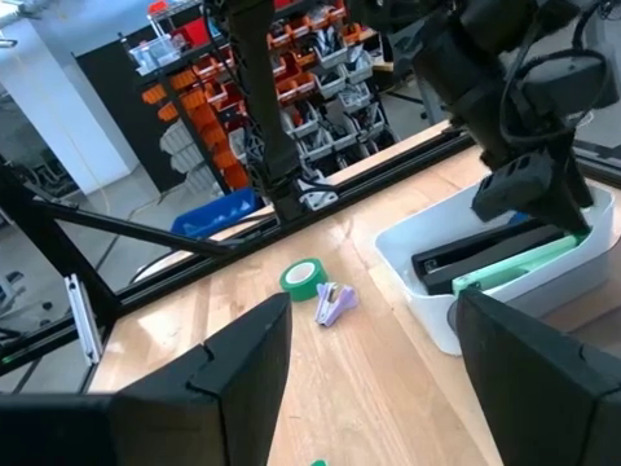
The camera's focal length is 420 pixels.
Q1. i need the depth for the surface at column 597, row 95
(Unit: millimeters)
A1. 288 millimeters

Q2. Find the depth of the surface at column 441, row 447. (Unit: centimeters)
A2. 30.5 centimeters

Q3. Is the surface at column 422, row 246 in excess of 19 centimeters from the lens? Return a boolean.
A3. true

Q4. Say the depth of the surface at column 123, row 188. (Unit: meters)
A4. 5.254 meters

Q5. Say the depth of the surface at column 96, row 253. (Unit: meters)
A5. 3.783 meters

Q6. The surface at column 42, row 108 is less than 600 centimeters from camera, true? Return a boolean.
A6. true

